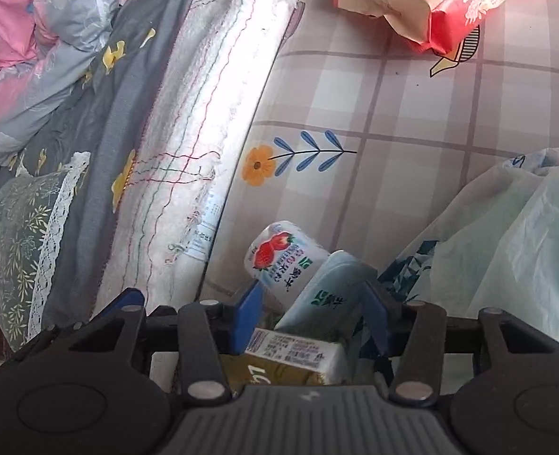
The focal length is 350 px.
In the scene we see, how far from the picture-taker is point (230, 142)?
0.292 meters

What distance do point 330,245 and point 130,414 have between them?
0.211 m

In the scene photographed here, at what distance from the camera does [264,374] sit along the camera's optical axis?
17.2 cm

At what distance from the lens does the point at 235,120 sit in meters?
0.291

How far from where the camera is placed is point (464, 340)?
79 mm

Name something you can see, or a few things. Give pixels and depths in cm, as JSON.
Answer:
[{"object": "pale green pack", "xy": [329, 289], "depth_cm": 19.4}, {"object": "counter", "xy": [518, 105], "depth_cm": 19.0}]

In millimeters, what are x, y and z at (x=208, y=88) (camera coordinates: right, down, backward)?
(-61, -115, -278)

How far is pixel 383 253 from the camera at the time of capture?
9.00 inches

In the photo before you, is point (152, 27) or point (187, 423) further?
point (152, 27)

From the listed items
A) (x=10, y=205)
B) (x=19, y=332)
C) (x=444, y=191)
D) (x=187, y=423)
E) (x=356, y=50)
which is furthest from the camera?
(x=10, y=205)

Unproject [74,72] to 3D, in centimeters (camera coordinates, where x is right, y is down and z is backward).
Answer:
(-46.1, -32.6, -62.9)

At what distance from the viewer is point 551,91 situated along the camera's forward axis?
0.577ft

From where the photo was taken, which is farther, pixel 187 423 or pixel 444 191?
pixel 444 191

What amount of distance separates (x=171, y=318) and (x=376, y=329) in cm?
6.2

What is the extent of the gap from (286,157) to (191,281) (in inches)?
5.16

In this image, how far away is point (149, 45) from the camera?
1.371 feet

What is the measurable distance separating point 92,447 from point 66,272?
41.2 centimetres

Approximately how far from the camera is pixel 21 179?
584mm
